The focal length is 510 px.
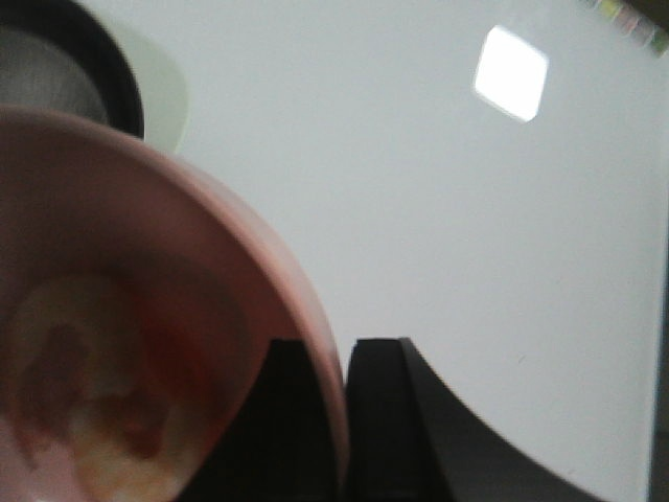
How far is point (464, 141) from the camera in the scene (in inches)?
19.14

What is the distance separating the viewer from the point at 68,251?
147 mm

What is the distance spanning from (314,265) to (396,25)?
250mm

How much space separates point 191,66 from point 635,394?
0.493 metres

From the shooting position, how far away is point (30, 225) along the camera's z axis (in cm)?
14.1

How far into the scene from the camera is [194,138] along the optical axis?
0.382 m

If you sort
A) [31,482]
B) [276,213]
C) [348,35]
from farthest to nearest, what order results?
[348,35] → [276,213] → [31,482]

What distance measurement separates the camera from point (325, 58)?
1.462 feet

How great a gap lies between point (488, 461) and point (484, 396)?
0.382m

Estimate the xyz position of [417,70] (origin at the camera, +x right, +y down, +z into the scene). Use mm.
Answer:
(81, -157, 483)

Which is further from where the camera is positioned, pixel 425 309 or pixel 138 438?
pixel 425 309

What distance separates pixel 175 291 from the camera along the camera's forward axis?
152mm

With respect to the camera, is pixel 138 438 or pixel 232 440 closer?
pixel 232 440

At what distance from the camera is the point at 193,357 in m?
0.156

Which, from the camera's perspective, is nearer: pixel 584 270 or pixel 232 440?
pixel 232 440

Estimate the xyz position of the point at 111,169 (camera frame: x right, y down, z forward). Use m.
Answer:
(-0.056, -0.018, 0.132)

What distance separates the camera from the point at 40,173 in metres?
0.132

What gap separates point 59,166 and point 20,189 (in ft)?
0.044

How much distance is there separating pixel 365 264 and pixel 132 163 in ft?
0.964

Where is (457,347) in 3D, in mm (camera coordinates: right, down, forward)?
(104, 90, 427)

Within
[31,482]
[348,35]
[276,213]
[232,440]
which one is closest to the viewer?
[232,440]

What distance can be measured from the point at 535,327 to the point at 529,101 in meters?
0.232

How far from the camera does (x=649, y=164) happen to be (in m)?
0.589
